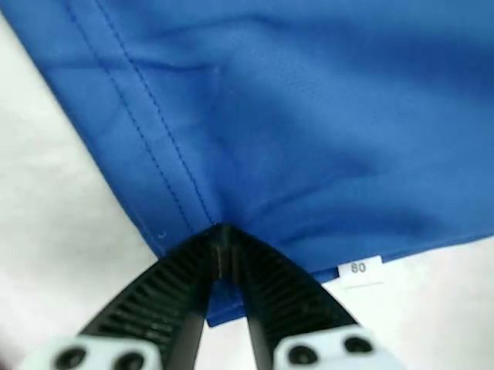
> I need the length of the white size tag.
16 mm
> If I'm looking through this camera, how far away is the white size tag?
132 mm
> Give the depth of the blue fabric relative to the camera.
117 mm
